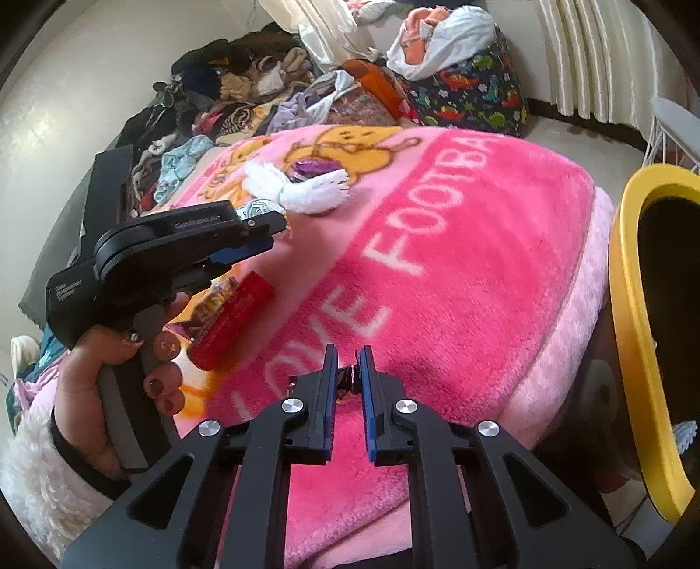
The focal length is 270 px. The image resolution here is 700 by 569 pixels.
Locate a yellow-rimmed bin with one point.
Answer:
[630, 307]

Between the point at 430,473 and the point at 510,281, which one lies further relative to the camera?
the point at 510,281

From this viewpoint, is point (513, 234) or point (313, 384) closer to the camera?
point (313, 384)

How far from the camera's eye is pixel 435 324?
0.491ft

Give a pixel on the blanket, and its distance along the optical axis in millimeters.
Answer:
(481, 272), 153 millimeters

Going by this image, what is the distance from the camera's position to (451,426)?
7.1cm

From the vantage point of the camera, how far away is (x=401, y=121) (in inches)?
52.11

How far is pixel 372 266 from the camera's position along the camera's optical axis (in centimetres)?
19.3

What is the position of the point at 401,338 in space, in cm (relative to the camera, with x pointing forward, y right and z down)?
(15.4, 3.1, 3.1)

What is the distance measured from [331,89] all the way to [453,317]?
1.371 metres

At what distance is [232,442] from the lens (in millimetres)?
65

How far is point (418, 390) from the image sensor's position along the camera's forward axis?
0.437 ft

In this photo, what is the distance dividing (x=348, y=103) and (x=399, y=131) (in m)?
1.064

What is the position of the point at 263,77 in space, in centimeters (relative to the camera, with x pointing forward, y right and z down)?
(116.9, -50.5, -123.7)

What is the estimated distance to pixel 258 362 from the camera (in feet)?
0.618

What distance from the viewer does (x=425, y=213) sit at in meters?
0.195

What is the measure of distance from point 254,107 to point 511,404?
5.779ft

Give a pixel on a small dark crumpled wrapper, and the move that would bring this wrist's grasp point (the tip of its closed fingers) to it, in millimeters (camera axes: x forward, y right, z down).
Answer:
[349,380], offset (-10, -1, 7)

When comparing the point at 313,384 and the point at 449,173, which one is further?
the point at 449,173

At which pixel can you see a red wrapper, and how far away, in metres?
[232, 320], 0.199 metres

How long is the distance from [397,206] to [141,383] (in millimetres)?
222

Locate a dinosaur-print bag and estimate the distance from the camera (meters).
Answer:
(473, 92), 0.710 meters

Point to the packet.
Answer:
[258, 208]
